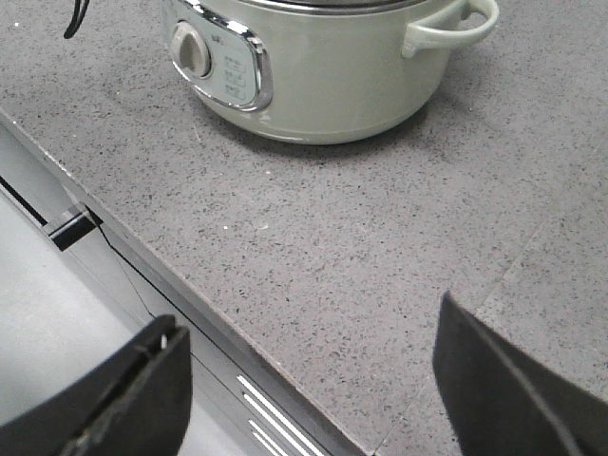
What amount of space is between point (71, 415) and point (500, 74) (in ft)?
1.638

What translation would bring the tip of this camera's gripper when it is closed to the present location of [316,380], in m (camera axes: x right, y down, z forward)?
(0.007, 0.071, 0.179)

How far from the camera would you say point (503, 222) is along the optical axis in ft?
1.217

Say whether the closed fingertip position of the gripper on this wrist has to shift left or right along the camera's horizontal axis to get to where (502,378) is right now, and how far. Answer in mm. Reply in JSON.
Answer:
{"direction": "right", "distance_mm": 32}

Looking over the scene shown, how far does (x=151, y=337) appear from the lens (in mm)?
98

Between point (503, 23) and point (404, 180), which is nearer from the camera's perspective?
point (404, 180)

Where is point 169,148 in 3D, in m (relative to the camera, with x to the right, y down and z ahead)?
(-0.112, -0.058, 0.400)

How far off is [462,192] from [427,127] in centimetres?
7.6

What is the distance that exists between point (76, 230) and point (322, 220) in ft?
1.329

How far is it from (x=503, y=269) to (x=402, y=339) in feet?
0.324

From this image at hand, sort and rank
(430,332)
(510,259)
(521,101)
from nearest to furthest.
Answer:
1. (430,332)
2. (510,259)
3. (521,101)

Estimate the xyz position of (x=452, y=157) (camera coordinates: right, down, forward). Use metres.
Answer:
(0.132, -0.052, 0.409)

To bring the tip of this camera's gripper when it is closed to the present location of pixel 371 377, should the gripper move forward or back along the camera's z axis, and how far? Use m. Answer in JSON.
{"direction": "forward", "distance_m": 0.182}

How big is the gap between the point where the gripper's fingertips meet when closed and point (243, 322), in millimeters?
206

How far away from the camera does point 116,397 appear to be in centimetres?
7.8

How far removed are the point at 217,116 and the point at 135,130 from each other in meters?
0.072

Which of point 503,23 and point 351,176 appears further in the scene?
point 503,23

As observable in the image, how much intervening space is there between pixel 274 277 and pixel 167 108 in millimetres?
198

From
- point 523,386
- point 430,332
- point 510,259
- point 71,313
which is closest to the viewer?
point 523,386

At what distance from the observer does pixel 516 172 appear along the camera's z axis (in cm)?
40.2

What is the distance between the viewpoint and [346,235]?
1.176ft

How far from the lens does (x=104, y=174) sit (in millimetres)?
381

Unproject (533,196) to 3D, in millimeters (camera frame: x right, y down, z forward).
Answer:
(191, -17, 387)

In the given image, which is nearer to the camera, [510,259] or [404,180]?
[510,259]

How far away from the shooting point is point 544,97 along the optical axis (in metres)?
0.459

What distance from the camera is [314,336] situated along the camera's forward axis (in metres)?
0.311

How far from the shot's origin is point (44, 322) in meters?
1.160
